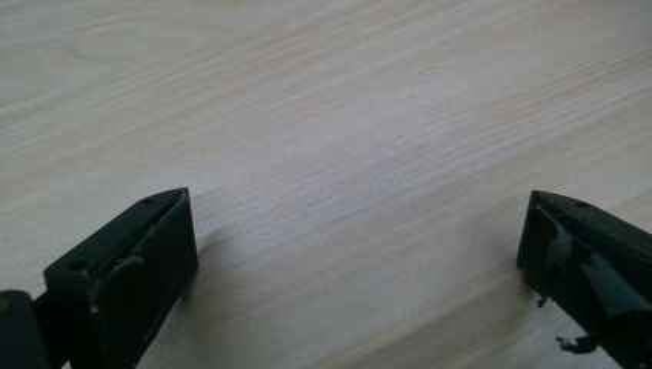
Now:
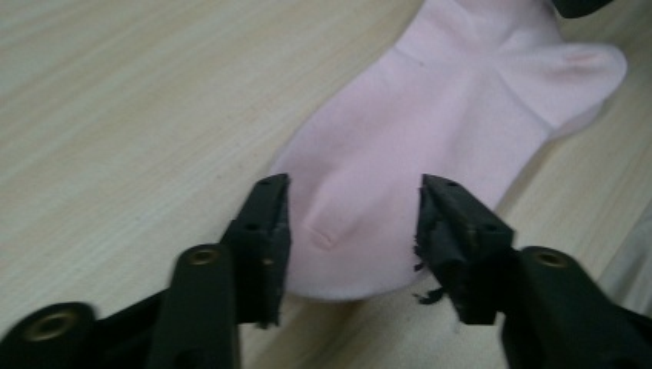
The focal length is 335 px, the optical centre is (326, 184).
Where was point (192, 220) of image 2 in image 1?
[560, 156]
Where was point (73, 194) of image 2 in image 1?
[426, 98]
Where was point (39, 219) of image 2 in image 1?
[394, 112]
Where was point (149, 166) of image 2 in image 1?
[504, 92]
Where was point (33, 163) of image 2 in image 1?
[385, 62]
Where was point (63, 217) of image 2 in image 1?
[418, 117]
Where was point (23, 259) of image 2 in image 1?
[381, 145]
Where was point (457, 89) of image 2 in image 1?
out of view
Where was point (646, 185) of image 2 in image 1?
out of view
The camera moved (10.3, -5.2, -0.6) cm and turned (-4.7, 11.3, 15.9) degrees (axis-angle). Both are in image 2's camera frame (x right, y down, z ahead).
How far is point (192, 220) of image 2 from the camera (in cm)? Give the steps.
In image 1: (560, 156)
Lens distortion: small
Without the rotation = (560, 156) rotated by (4.7, -11.3, -15.9) degrees = (458, 83)
Shift in x = 458 − 192 = 266 px
Pixels from centre = 458 − 326 = 132 px
Depth = (focal length × move right − pixels from centre × move ahead) ÷ shift = (335 × 10.3 − 132 × (-0.6)) ÷ 266 = (3450.5 − (-79.2)) ÷ 266 = 3529.7 ÷ 266 = 13.3 cm
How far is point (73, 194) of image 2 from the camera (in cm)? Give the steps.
In image 1: (426, 98)
Lens distortion: small
Without the rotation = (426, 98) rotated by (4.7, -11.3, -15.9) degrees = (329, 56)
Shift in x = 329 − 73 = 256 px
Pixels from centre = 329 − 326 = 3 px
Depth = (focal length × move right − pixels from centre × move ahead) ÷ shift = (335 × 10.3 − 3 × (-0.6)) ÷ 256 = (3450.5 − (-1.8)) ÷ 256 = 3452.3 ÷ 256 = 13.5 cm
